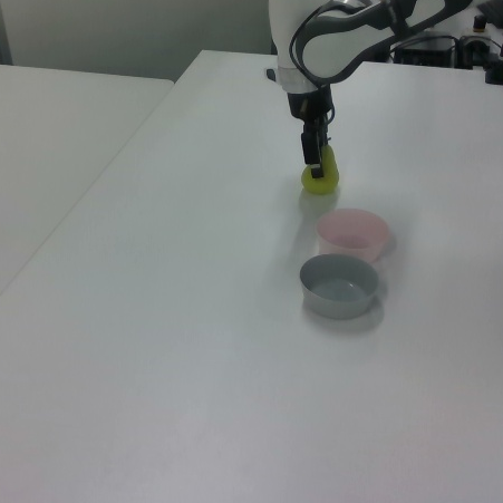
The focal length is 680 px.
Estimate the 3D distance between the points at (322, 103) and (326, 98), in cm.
1.0
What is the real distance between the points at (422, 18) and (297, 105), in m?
0.295
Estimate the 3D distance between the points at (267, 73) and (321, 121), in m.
0.132
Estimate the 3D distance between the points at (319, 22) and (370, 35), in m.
0.078
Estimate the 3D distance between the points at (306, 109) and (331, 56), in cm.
19.3
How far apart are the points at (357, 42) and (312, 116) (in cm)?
22.4
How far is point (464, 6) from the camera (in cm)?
90.6
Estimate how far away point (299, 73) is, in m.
1.137
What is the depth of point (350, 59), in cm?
99.3
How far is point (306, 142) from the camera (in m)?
1.186
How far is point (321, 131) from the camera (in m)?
1.214
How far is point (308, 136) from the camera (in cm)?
118.0
